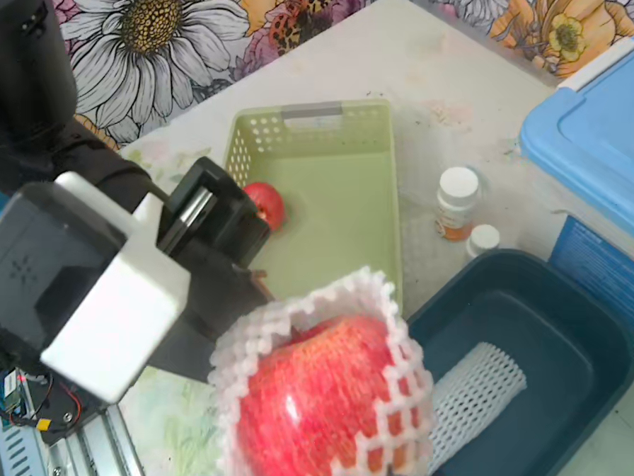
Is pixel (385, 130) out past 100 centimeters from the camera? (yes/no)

No

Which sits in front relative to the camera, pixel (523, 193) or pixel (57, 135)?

Pixel (57, 135)

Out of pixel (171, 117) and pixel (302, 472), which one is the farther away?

Pixel (171, 117)

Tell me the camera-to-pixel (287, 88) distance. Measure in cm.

76.5 centimeters

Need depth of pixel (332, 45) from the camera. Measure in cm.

80.5 centimeters

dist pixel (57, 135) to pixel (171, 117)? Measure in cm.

64.0 centimeters

